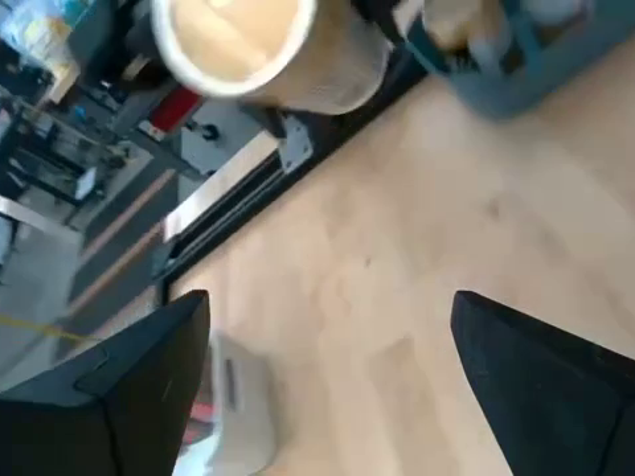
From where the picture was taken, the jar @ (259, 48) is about 13.5 centimeters away.
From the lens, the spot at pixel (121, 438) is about 6.2 centimeters away.
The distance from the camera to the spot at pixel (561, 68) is 38.7 centimeters.
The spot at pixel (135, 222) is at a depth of 314.3 centimeters.
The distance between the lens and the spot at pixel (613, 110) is 36.0 centimeters.
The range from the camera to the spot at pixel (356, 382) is 39.2 centimeters.
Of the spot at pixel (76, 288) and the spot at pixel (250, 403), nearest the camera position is the spot at pixel (250, 403).
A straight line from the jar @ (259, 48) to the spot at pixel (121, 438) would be 11.7 centimeters long.
